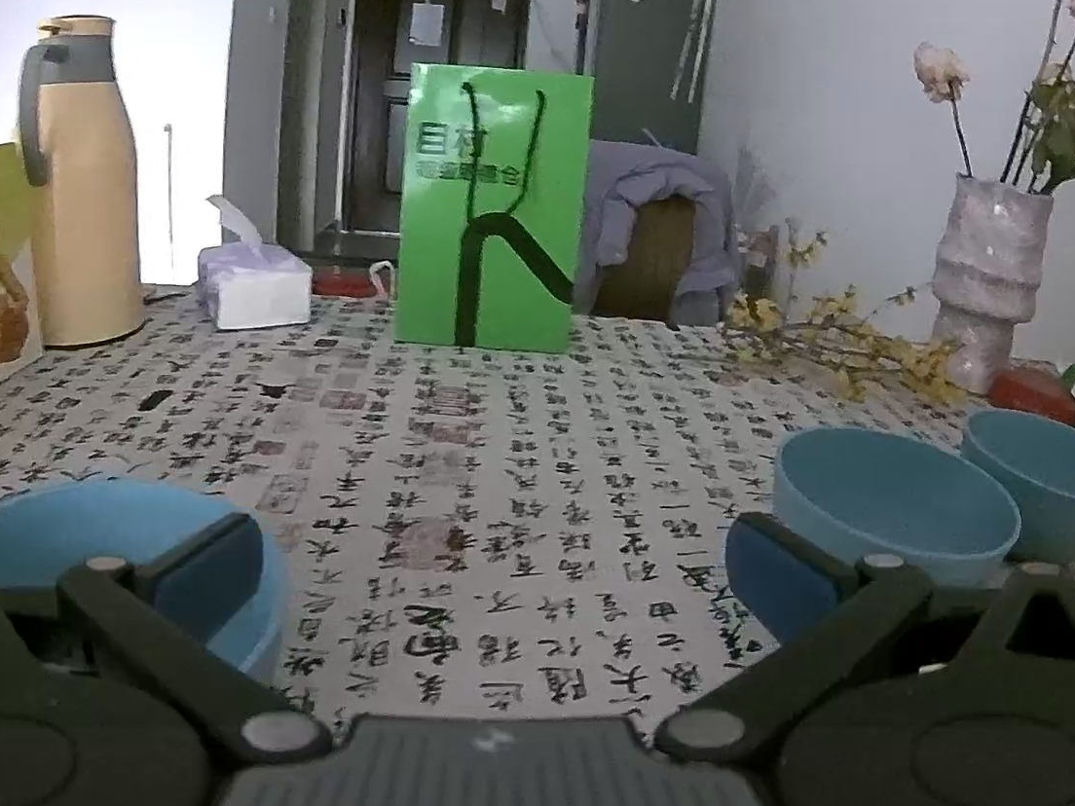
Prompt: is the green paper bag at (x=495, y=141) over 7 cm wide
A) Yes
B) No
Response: A

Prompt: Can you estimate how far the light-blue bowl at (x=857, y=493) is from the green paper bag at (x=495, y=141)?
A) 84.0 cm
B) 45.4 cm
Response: B

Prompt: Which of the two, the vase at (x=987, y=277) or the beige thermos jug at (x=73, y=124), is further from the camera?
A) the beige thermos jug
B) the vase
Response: B

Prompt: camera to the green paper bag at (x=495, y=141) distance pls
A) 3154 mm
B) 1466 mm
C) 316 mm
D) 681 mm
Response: D

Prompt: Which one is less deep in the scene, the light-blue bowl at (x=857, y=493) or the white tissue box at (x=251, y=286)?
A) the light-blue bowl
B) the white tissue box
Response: A

